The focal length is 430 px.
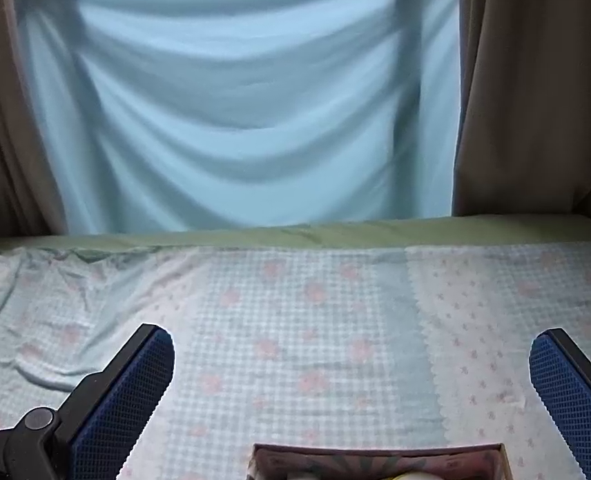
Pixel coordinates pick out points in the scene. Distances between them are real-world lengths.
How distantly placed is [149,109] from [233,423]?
2.852 feet

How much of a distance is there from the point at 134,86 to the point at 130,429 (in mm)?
1161

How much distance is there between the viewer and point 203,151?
1.176m

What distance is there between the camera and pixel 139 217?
1.329 meters

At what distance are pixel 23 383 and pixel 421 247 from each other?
90.3 centimetres

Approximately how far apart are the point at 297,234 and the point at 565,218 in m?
0.692

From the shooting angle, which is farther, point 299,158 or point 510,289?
point 299,158

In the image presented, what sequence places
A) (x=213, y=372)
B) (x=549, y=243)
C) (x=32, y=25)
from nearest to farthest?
(x=213, y=372)
(x=549, y=243)
(x=32, y=25)

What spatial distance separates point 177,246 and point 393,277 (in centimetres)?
51.0

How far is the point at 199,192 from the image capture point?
1255 millimetres

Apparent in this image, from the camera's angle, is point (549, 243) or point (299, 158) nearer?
point (549, 243)

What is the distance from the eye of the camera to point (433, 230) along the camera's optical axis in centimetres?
96.1

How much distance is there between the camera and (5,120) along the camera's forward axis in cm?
92.6

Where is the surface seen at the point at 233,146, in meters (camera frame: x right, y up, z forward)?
(-0.178, 0.258, 1.161)

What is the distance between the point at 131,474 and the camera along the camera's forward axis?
1.808 ft

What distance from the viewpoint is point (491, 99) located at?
2.692ft

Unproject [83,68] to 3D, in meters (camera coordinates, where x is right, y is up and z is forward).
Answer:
(-0.625, 0.472, 1.044)

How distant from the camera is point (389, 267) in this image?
87.0 cm

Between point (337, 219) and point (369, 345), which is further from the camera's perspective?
point (337, 219)

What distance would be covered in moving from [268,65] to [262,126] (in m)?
0.171

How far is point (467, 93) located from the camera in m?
0.865

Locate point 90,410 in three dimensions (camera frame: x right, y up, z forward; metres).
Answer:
(-0.047, -0.039, 0.083)

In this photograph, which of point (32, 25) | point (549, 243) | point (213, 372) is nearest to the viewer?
point (213, 372)
